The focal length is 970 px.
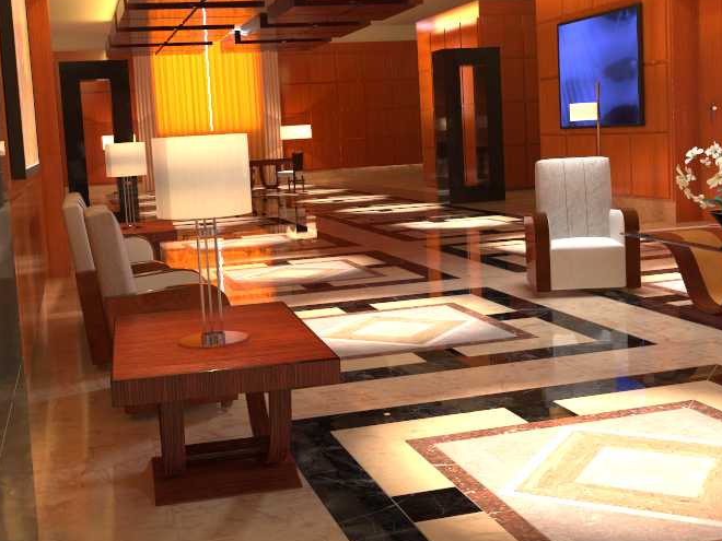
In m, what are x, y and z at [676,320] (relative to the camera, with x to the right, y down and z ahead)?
(1.92, 0.30, 5.99)

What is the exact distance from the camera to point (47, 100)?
9.17m

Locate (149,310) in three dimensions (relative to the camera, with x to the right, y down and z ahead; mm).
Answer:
(-952, 182, 4342)

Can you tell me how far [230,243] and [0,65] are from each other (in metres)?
7.75

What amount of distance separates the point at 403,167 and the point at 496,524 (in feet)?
81.4

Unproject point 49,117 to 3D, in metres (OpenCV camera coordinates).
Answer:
(-3.00, -1.47, 9.19)

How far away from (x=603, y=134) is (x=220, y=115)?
49.5 feet

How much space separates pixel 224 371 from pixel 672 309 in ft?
13.4

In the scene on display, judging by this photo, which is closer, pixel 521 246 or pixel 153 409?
pixel 153 409

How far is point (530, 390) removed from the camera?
15.1 ft

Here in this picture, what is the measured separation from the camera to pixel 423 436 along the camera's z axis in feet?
13.1

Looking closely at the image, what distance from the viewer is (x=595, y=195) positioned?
23.9 feet

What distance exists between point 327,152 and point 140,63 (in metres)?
5.60

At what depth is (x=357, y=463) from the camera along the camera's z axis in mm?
3713

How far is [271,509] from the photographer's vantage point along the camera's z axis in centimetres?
330

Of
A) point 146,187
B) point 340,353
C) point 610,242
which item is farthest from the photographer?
point 146,187

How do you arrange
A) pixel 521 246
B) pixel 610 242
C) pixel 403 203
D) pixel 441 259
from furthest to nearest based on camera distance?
pixel 403 203, pixel 521 246, pixel 441 259, pixel 610 242

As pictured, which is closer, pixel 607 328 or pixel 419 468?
pixel 419 468

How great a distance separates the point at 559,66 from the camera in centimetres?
1338

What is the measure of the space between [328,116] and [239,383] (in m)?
24.1

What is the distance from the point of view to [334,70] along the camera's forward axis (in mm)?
26638

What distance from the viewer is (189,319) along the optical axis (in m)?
3.92

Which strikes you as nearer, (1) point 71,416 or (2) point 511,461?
(2) point 511,461
